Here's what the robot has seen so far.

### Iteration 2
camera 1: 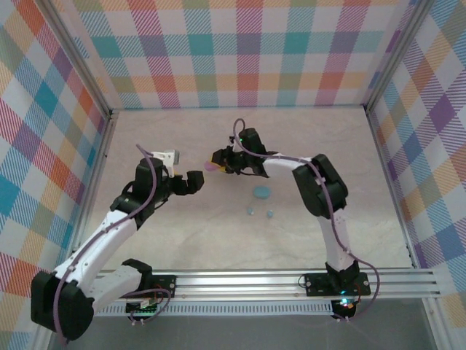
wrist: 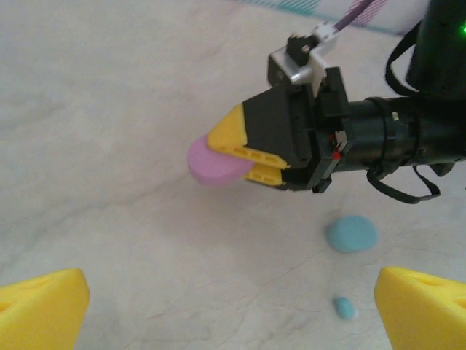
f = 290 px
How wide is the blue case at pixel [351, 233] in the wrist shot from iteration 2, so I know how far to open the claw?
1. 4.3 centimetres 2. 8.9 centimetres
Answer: 1

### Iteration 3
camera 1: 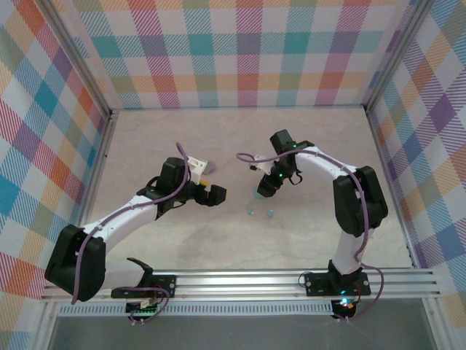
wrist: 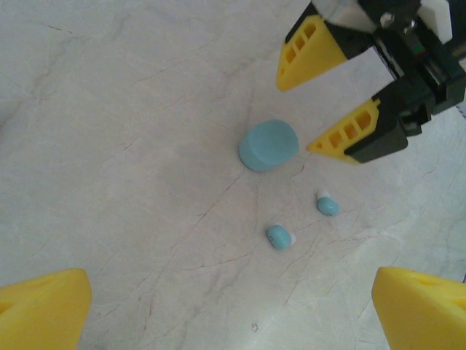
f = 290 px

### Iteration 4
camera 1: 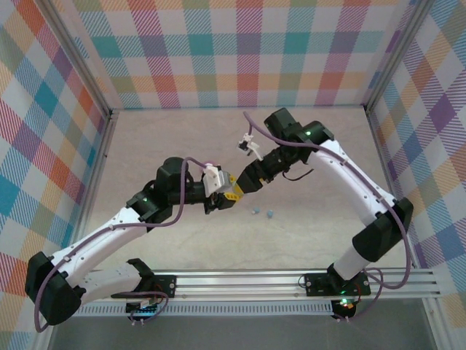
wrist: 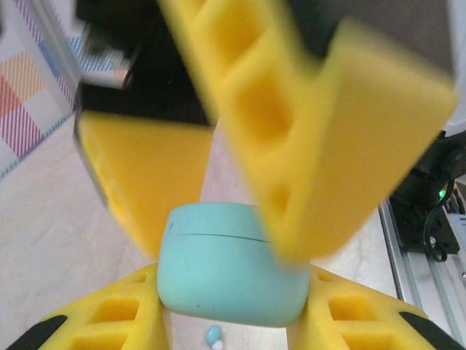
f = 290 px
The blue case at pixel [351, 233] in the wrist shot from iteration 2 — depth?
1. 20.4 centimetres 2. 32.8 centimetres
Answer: 2
